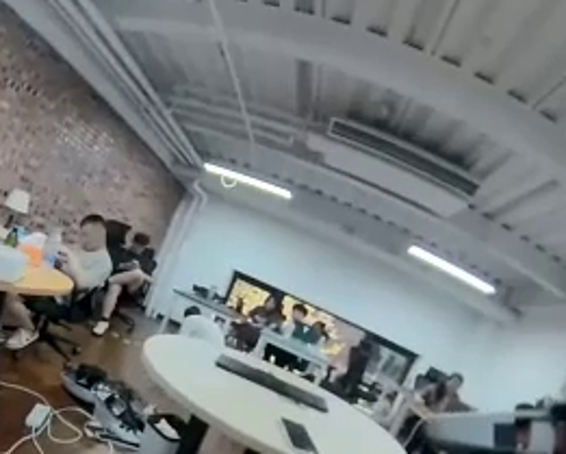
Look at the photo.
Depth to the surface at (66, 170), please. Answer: around 284.5 centimeters
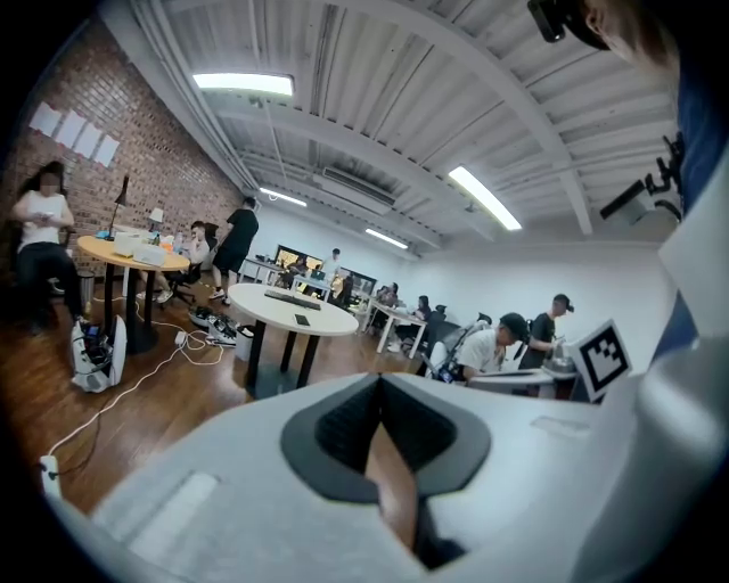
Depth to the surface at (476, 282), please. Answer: around 303.7 centimeters
